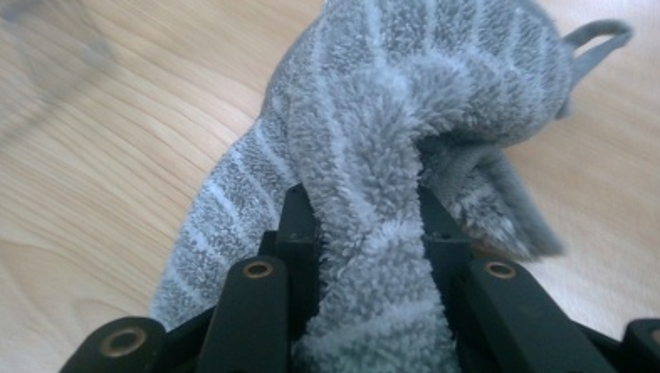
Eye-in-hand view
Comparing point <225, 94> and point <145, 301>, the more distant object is point <225, 94>.
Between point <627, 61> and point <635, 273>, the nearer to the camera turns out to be point <635, 273>.
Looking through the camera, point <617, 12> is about 192 mm away.
